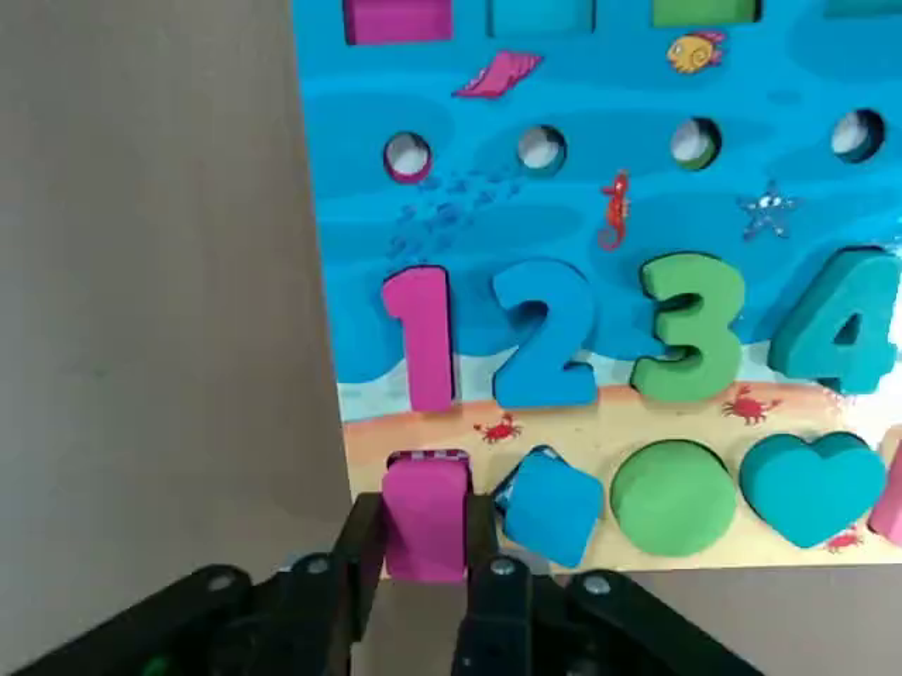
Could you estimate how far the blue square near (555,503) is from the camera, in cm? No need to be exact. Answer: 16
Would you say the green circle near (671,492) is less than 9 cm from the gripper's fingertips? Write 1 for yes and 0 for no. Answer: 1
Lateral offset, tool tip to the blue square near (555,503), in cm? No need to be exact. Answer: right: 4
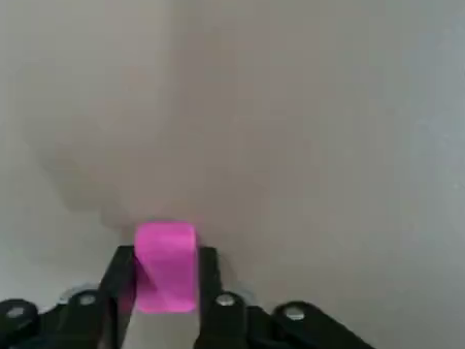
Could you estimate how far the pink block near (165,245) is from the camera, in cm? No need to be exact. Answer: 15
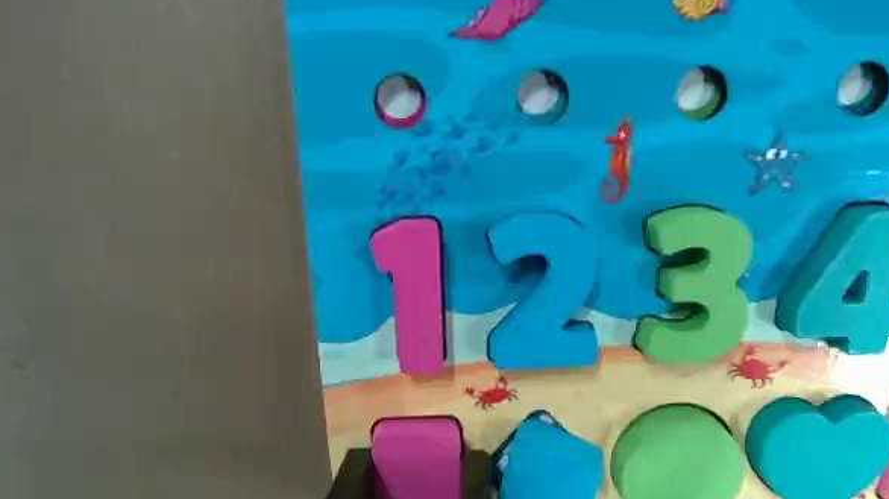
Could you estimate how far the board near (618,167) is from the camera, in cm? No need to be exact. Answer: 14
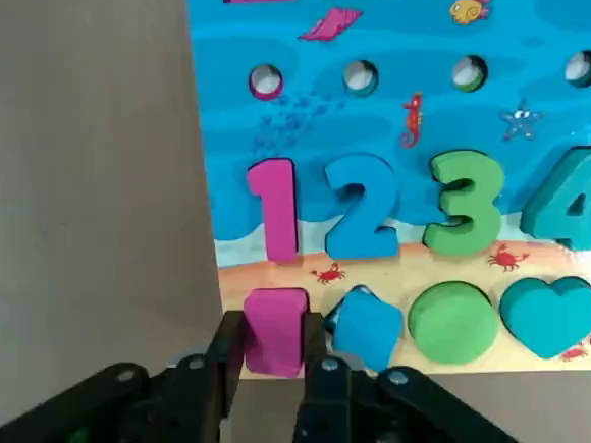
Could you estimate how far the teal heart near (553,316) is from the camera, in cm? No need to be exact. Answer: 16
